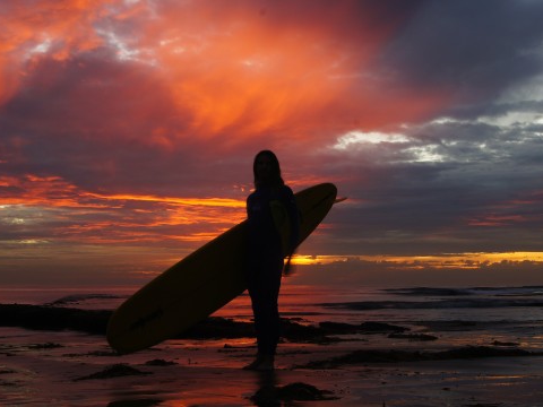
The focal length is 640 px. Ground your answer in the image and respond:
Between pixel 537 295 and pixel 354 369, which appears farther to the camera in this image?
pixel 537 295

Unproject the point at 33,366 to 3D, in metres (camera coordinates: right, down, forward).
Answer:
(-2.46, 1.69, 6.56)

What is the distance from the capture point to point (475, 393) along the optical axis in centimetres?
453

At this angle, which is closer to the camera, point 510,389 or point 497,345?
point 510,389

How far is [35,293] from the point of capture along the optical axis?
58.5 meters

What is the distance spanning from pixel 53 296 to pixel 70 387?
47.0 meters

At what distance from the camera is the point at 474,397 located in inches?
172

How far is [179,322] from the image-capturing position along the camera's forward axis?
7162 millimetres

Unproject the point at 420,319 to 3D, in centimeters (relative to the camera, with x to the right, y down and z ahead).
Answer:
(415, 324, 1795)

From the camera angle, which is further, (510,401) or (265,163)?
(265,163)

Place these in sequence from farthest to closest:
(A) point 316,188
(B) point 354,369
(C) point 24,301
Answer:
(C) point 24,301 > (A) point 316,188 > (B) point 354,369

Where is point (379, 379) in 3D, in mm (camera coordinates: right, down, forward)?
(886, 1444, 5266)

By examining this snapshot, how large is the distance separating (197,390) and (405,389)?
1.53 meters

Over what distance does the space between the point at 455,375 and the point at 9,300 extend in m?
36.1

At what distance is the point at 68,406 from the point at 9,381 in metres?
1.65

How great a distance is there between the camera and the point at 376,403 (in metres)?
4.14

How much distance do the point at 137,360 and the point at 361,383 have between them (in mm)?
3118

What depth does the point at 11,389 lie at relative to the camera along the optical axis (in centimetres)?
495

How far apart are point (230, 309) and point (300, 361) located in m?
18.0

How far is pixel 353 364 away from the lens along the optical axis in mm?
6429

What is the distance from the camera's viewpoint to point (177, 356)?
24.7ft

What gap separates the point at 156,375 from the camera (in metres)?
5.56

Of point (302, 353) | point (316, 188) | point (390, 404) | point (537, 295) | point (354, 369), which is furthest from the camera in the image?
point (537, 295)
